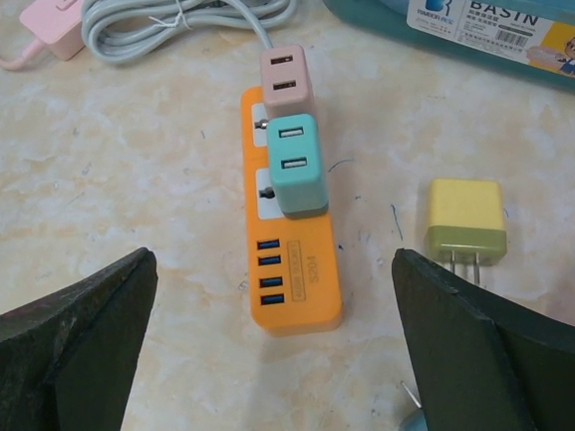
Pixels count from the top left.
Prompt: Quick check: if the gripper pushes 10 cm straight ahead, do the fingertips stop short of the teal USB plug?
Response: no

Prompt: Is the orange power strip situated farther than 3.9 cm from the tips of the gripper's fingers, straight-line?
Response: yes

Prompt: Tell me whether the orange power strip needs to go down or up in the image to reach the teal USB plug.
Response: up

